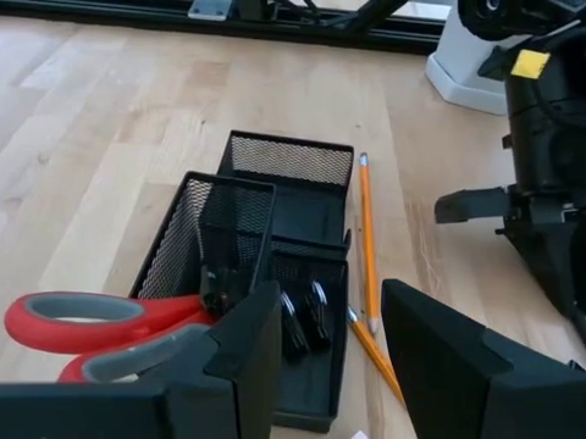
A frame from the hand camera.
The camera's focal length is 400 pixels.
Q: Which side should I shove the scissors at <114, 340> from, left or right, so it slides out of the frame across the closer side edge?
A: right
Q: Suppose the pencil at <371, 296> and the scissors at <114, 340> trade spots. Would the pencil at <371, 296> then be the one farther left in the image?
A: yes
Q: Stretching a string straight from the camera to each, which of the scissors at <114, 340> or the pencil at <371, 296> needs more string?
A: the pencil
